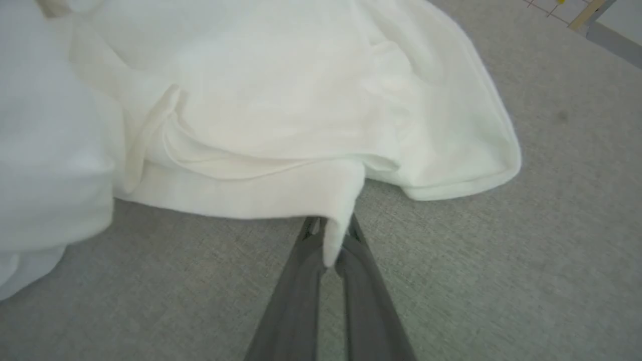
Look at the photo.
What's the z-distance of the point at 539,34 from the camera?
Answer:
176 millimetres.
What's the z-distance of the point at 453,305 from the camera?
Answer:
103 millimetres.
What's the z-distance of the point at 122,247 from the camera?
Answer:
114 millimetres.
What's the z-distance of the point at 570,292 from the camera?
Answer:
106 millimetres.
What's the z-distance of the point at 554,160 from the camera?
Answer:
133 millimetres.
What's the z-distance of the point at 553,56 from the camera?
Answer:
167 millimetres.
